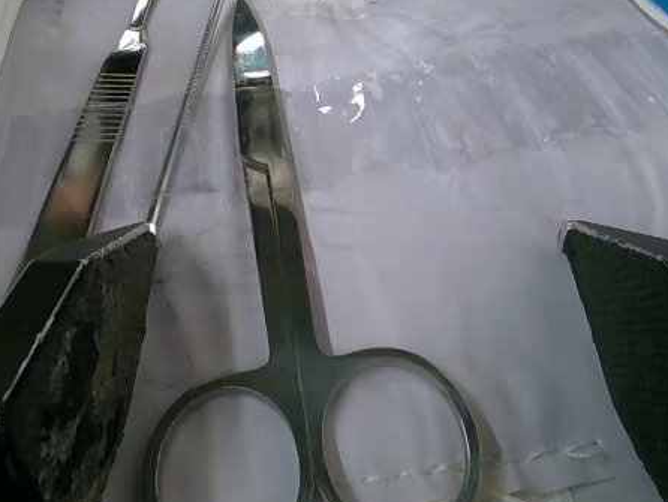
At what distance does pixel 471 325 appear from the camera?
0.096 meters

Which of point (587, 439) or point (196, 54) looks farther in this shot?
point (196, 54)

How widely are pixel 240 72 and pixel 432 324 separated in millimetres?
69

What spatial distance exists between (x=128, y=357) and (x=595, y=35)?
0.401ft

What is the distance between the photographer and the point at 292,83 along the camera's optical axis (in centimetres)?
12.7

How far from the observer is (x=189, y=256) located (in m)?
0.101

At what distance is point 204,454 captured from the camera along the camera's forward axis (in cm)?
8.2

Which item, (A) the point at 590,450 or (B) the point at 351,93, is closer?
(A) the point at 590,450

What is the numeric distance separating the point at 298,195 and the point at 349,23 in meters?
0.058

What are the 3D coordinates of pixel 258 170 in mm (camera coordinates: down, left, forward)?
(-16, 15, 112)

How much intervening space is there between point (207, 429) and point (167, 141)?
59mm

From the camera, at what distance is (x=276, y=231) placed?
0.104 metres

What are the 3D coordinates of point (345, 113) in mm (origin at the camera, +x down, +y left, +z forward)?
(-29, -2, 122)

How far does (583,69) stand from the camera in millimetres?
127

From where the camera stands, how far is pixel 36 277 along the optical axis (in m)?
0.071

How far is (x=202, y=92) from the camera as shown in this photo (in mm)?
122

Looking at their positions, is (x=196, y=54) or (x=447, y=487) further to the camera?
(x=196, y=54)

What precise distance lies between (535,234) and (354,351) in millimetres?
38

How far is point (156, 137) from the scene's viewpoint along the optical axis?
0.117 m

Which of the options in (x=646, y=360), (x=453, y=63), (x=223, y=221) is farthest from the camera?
(x=453, y=63)

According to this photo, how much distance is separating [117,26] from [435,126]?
8.1 cm

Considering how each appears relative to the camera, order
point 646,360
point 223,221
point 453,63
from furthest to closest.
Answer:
point 453,63 → point 223,221 → point 646,360

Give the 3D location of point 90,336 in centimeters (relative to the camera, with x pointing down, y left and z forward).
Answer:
(1.1, 3.1, 7.3)
